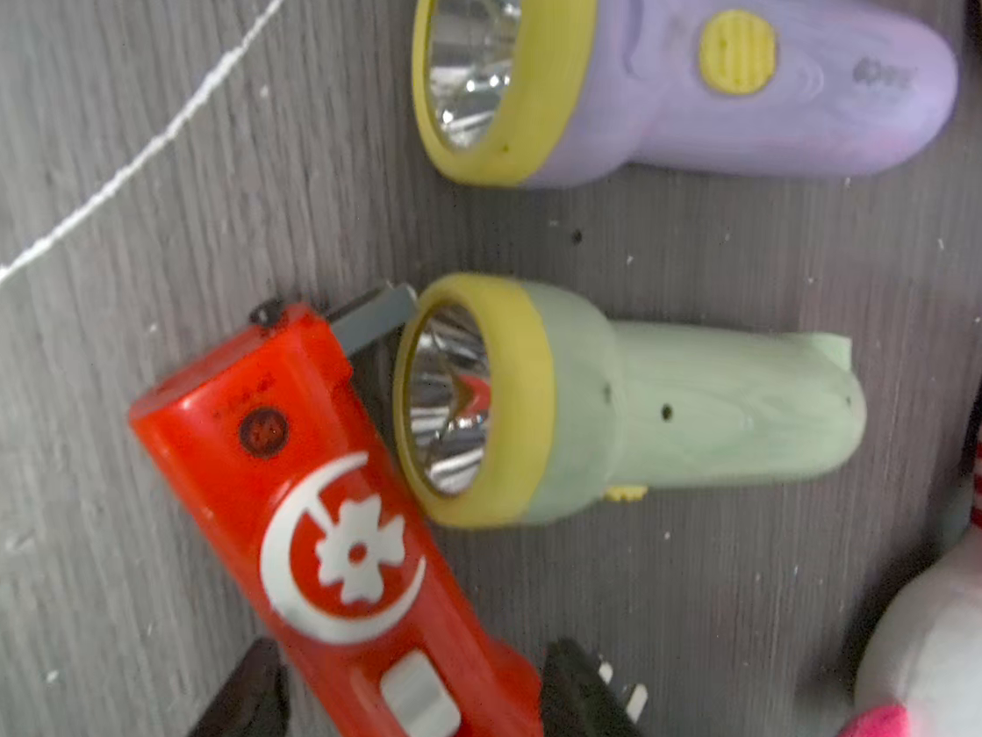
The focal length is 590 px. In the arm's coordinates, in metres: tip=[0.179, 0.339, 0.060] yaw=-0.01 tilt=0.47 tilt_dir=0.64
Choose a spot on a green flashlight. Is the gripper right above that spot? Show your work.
Green flashlight: at (620, 399)
Going straight down, the gripper lands at: (413, 632)
Offset right in the image ≈ 0.035 m
Offset up in the image ≈ 0.038 m
Image right, in the arm's axes = (cos(yaw), sin(yaw)) = (cos(-0.01), sin(-0.01)) = (1.000, -0.010)
Image up, in the arm's axes = (-sin(yaw), cos(yaw)) = (0.010, 1.000)
Move = offset right · image right + offset up · image up = 0.035 · (1.000, -0.010) + 0.038 · (0.010, 1.000) = (0.035, 0.038) m
New position = tip + move = (0.179, 0.339) + (0.035, 0.038) = (0.214, 0.377) m
Length of the move = √(0.035² + 0.038²) = 0.052 m
Lined up (within 0.02 m)? 0.052 ≥ 0.02, so no
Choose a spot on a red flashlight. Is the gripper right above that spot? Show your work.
Red flashlight: at (345, 555)
Going straight down, the gripper lands at: (413, 632)
Offset right in the image ≈ -0.012 m
Offset up in the image ≈ 0.016 m
Image right, in the arm's axes = (cos(yaw), sin(yaw)) = (cos(-0.01), sin(-0.01)) = (1.000, -0.010)
Image up, in the arm's axes = (-sin(yaw), cos(yaw)) = (0.010, 1.000)
Move = offset right · image right + offset up · image up = -0.012 · (1.000, -0.010) + 0.016 · (0.010, 1.000) = (-0.012, 0.016) m
New position = tip + move = (0.179, 0.339) + (-0.012, 0.016) = (0.167, 0.355) m
Length of the move = √((-0.012)² + 0.016²) = 0.02000 m
Lined up (within 0.02 m)? 0.02000 ≥ 0.02, so no
